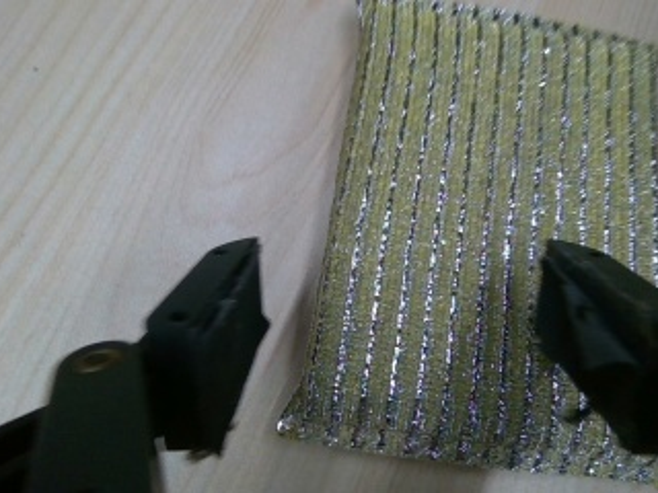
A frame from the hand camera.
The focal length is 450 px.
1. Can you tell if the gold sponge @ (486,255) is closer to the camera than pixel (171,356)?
nope
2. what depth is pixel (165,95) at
14.2 centimeters
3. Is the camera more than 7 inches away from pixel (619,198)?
nope
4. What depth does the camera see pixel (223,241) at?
12.8 centimeters
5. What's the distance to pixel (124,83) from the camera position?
14.4 centimeters
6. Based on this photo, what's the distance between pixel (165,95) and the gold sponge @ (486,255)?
10.8 centimeters
